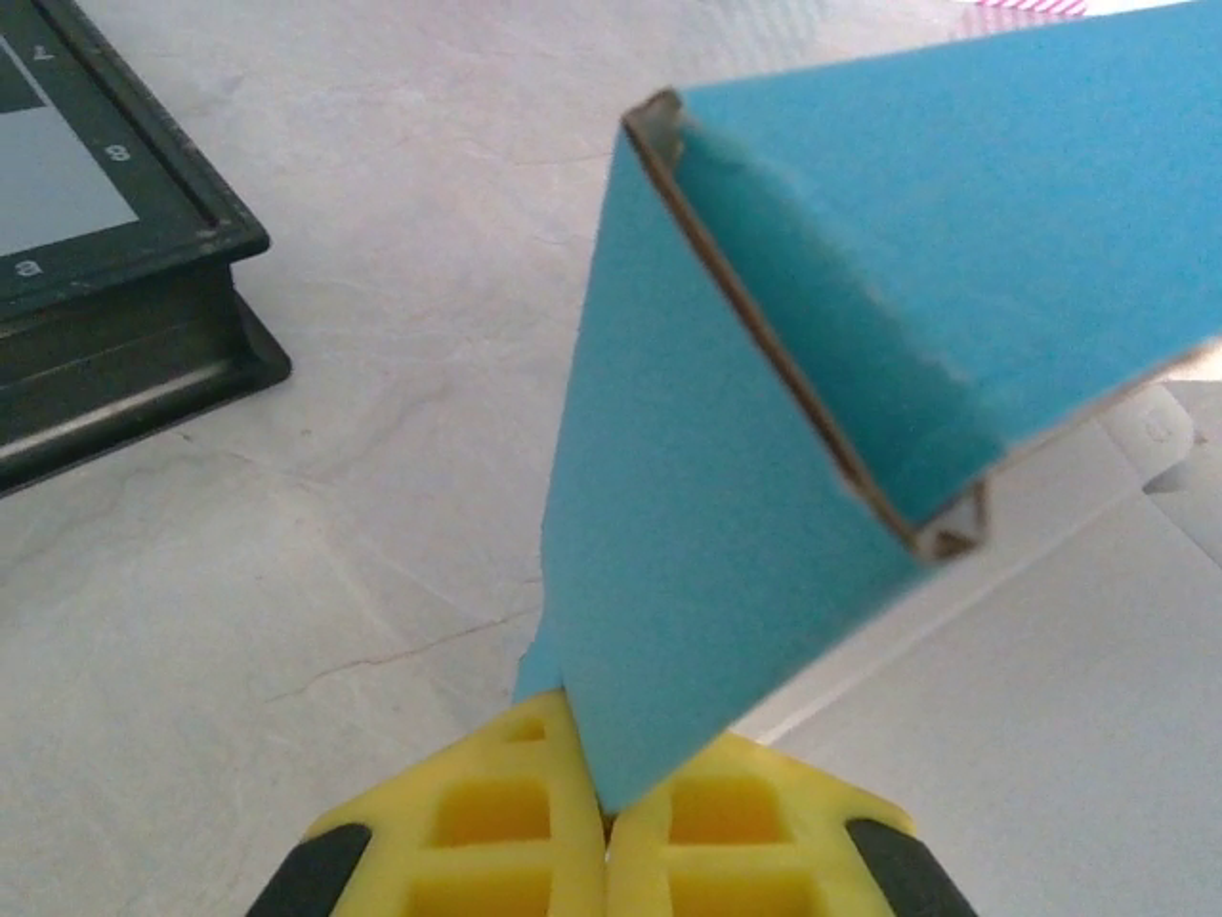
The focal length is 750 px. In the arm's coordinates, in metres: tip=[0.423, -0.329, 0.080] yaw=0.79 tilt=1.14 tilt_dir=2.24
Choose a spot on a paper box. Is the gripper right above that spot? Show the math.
Paper box: pixel (875, 272)
Spot straight below the gripper: (606, 744)
Gap right in the image ≈ -0.001 m
Gap up in the image ≈ 0.006 m
Image right, in the arm's axes = (cos(yaw), sin(yaw)) = (cos(0.79), sin(0.79)) = (0.704, 0.710)
Image up, in the arm's axes = (-sin(yaw), cos(yaw)) = (-0.710, 0.704)
Move = gap right · image right + gap up · image up = -0.001 · (0.704, 0.710) + 0.006 · (-0.710, 0.704) = (-0.005, 0.004) m
Target = tip + move = (0.423, -0.329) + (-0.005, 0.004) = (0.418, -0.325) m
Length of the move = √((-0.005)² + 0.004²) = 0.006 m
Lined up (within 0.02 m)? 0.006 < 0.02, so yes
